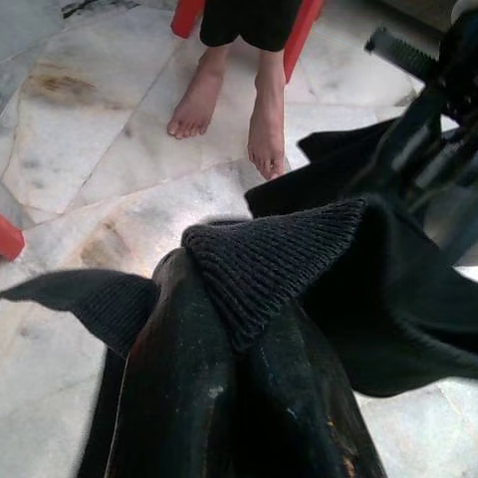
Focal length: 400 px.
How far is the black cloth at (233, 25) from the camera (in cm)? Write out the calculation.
Real span ≈ 17.3 cm
Opposite edges: (201, 25), (292, 25)
Span in the image = 292 - 201 = 91 px
Depth = focal length * real span / span in the image = 400 * 17.3 / 91 = 76.0 cm
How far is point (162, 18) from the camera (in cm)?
98.4
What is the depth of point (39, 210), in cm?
76.5
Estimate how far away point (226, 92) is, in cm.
94.9
